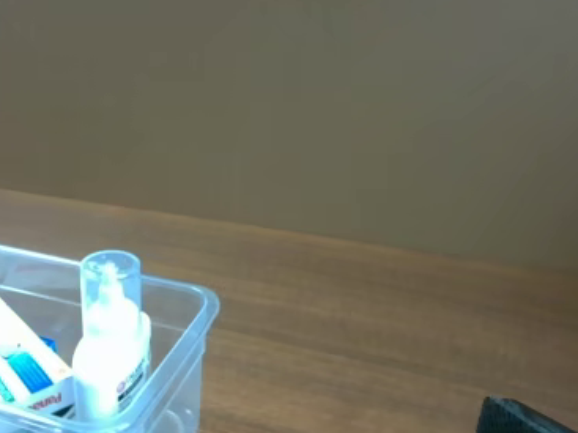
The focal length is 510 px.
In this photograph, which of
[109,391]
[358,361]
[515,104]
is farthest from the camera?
[515,104]

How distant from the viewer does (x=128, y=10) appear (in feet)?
1.941

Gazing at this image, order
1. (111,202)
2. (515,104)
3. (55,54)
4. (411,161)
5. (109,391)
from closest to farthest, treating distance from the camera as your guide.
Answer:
1. (109,391)
2. (515,104)
3. (411,161)
4. (55,54)
5. (111,202)

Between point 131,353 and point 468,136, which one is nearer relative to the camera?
point 131,353

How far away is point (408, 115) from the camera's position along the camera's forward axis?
0.567m

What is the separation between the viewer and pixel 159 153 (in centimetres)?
65.2

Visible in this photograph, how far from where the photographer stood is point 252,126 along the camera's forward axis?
24.09 inches

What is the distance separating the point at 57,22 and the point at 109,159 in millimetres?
180

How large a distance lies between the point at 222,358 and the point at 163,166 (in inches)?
12.92

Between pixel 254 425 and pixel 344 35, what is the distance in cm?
40.2

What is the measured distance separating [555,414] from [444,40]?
35.7 cm

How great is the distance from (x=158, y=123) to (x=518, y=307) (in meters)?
0.457

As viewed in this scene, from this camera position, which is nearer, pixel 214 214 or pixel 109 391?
pixel 109 391

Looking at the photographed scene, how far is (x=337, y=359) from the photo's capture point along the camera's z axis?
1.373 ft

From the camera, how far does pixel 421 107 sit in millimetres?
562

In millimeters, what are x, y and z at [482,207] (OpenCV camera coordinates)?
(214, -10, 587)

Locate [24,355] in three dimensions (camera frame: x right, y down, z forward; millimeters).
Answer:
(-162, 85, 296)

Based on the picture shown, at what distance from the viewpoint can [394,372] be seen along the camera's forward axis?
410mm

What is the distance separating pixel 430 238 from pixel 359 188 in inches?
4.02

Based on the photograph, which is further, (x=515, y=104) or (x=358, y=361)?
(x=515, y=104)

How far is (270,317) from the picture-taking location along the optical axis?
1.533ft

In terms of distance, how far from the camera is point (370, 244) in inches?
24.76

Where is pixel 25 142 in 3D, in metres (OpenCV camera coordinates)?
(-0.372, -0.105, 0.694)
